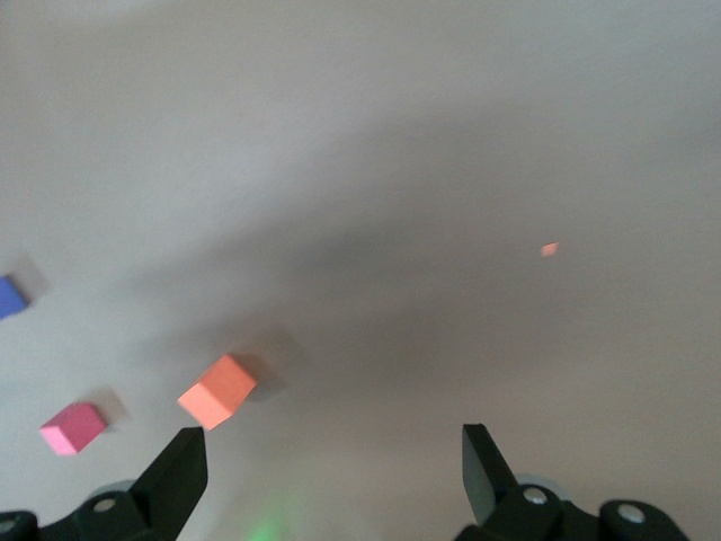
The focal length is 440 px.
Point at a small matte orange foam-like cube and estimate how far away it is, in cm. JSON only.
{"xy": [221, 389], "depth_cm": 55.5}
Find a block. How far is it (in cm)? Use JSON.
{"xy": [79, 423], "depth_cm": 74.3}
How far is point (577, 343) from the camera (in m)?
0.426
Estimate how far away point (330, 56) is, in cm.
38.6
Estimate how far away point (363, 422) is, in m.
0.566
